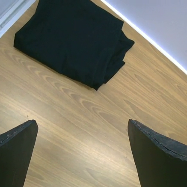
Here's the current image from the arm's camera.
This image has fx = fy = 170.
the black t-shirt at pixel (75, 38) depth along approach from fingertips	13.0 inches.
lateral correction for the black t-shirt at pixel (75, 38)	1.2 inches to the left.
